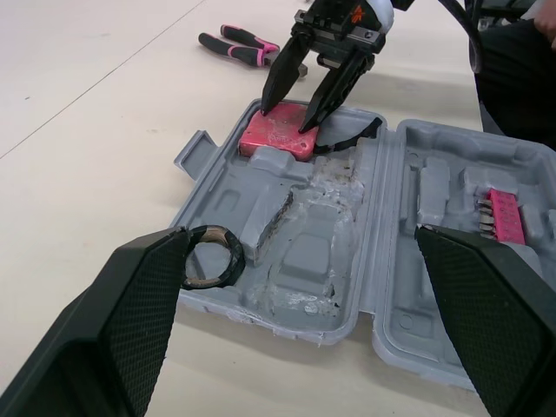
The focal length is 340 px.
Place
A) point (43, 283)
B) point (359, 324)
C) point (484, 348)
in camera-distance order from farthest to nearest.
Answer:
point (43, 283)
point (359, 324)
point (484, 348)

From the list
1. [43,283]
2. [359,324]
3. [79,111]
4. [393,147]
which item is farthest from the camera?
[79,111]

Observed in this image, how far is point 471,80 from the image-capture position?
368 millimetres

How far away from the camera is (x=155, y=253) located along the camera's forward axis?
75 millimetres

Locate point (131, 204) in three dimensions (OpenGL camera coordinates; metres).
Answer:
(-0.110, 0.005, -0.256)

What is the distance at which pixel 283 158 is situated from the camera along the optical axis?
0.842ft

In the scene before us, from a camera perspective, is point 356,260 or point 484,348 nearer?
point 484,348

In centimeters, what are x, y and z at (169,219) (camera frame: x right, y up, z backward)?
(-7.8, -0.6, -24.5)

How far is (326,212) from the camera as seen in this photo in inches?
9.21

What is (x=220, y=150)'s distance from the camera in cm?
25.7

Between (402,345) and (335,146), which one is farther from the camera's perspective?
(335,146)

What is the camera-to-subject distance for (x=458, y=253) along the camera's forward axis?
0.265 feet

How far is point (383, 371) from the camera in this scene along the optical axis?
0.17 metres

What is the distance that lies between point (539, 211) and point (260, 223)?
0.19 meters

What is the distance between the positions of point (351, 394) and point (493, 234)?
0.14 meters

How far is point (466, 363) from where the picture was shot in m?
0.08

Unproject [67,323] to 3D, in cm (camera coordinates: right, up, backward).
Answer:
(-3.6, -1.9, -5.7)

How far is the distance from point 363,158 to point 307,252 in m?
0.09

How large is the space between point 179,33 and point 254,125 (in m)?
0.28

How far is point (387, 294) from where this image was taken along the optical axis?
0.18m

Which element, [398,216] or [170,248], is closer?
[170,248]

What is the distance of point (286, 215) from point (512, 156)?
0.603ft
